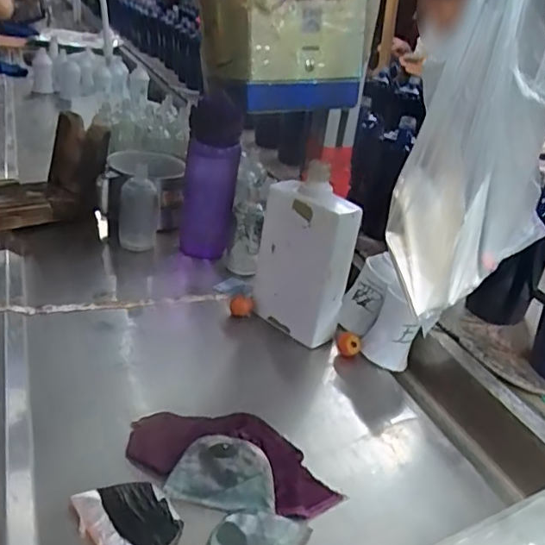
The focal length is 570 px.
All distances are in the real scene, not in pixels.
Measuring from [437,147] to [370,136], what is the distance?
575 mm

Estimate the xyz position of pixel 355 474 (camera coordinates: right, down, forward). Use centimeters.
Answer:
(7.4, 17.9, 52.0)

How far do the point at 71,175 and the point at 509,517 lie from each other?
76.6 centimetres

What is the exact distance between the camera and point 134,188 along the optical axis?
80.0 cm

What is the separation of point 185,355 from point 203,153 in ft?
0.963

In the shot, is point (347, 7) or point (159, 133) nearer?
point (347, 7)

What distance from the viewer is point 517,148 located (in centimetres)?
47.1

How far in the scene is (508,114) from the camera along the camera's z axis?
0.437 meters

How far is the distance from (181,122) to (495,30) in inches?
32.52

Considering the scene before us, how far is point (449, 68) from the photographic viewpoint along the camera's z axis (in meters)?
0.434

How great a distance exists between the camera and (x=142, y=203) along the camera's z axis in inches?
31.81

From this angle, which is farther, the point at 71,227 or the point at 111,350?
the point at 71,227

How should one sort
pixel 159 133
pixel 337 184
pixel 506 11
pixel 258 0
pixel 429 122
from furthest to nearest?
pixel 159 133 > pixel 337 184 > pixel 258 0 > pixel 429 122 > pixel 506 11

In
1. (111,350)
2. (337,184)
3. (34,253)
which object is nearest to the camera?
(111,350)

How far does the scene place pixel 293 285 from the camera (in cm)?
67.7

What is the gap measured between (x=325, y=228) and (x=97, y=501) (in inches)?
13.61

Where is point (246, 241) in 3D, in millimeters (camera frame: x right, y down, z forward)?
(-39, -46, 836)

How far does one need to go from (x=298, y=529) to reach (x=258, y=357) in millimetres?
260

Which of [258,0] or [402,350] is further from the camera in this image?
[402,350]

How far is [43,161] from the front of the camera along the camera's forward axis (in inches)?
45.90

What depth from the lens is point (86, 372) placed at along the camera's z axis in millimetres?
603

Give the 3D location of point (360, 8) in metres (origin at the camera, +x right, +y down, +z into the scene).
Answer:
(0.089, -0.270, 0.574)

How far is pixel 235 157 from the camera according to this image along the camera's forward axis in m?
0.789
